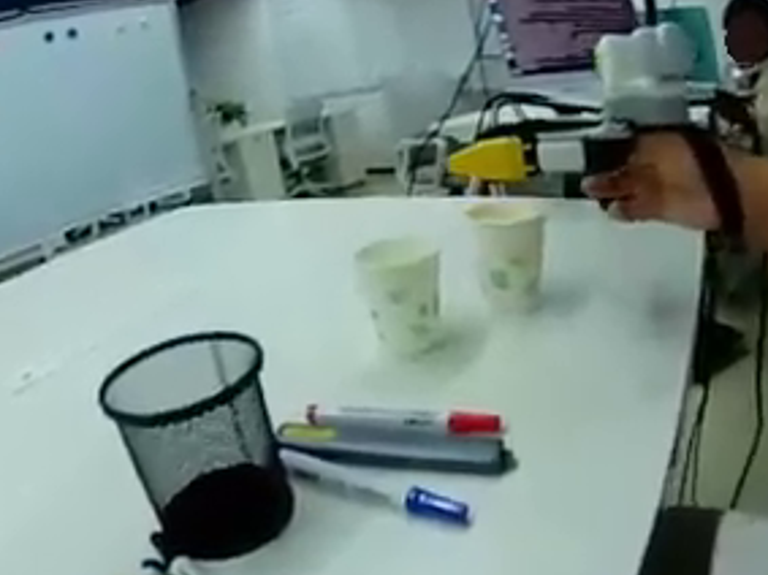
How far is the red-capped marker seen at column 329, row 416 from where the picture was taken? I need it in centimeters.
I'd say 37.8cm.
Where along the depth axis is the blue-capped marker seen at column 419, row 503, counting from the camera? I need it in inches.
The blue-capped marker seen at column 419, row 503 sits about 11.5in away.
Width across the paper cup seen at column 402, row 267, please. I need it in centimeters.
Around 5.7cm, I'd say.
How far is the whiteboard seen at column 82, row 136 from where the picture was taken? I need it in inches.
I'd estimate 52.5in.
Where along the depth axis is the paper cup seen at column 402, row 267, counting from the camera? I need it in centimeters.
I'd say 42.4cm.
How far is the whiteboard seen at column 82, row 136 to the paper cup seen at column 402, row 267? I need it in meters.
That's roughly 1.259m.
